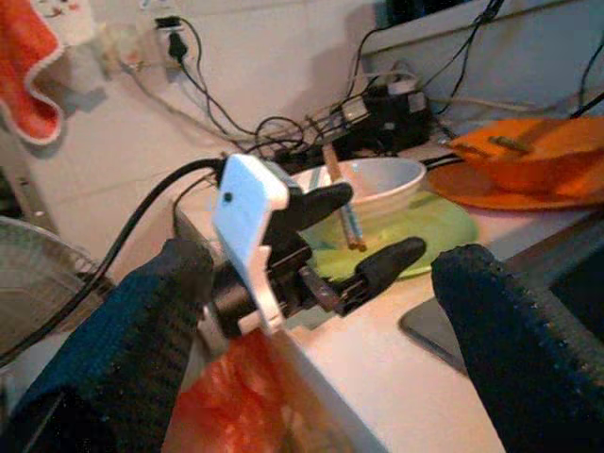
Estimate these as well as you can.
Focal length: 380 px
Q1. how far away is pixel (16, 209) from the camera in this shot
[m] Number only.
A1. 0.698

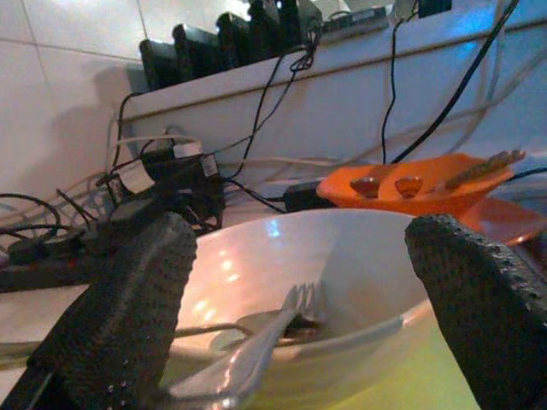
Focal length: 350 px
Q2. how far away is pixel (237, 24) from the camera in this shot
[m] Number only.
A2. 0.624

